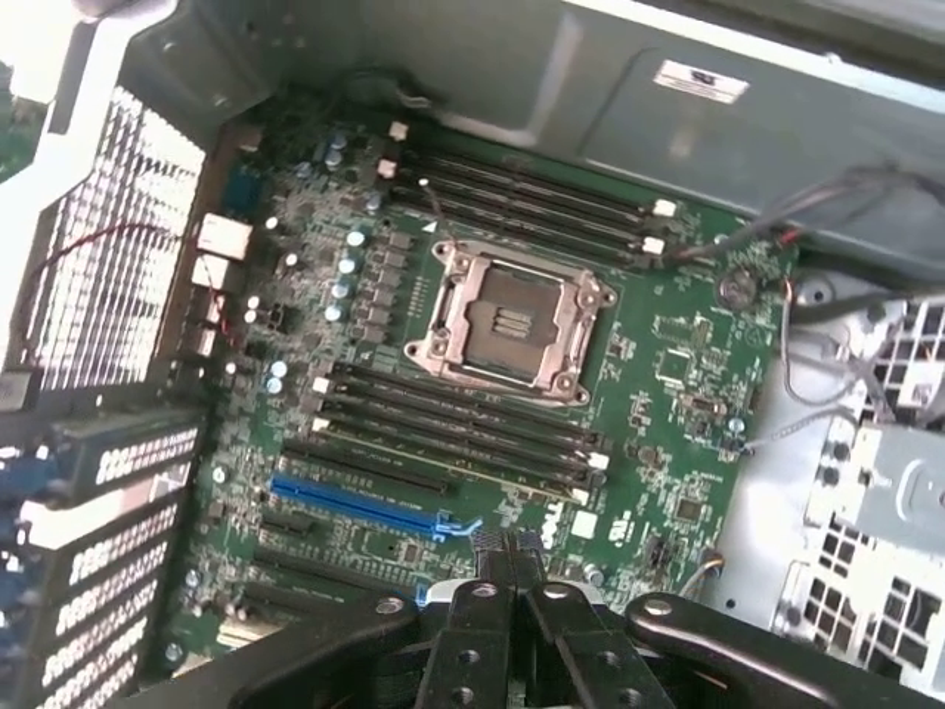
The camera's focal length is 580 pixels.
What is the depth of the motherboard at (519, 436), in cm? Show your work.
True size: about 28.9 cm
Edge pixels: (222, 376), (734, 480)
Size in the image = sqrt((734 - 222)^2 + (480 - 376)^2) = 522 px
Distance from the camera = focal length * true size / size in the image = 580 * 28.9 / 522 = 32.1 cm
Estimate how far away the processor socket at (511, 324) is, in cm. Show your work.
True size: about 8.4 cm
Edge pixels: (435, 304), (586, 345)
Size in the image = sqrt((586 - 435)^2 + (345 - 304)^2) = 156 px
Distance from the camera = focal length * true size / size in the image = 580 * 8.4 / 156 = 31.2 cm
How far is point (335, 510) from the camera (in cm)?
31.8
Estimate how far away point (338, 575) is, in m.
0.312
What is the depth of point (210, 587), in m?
0.317
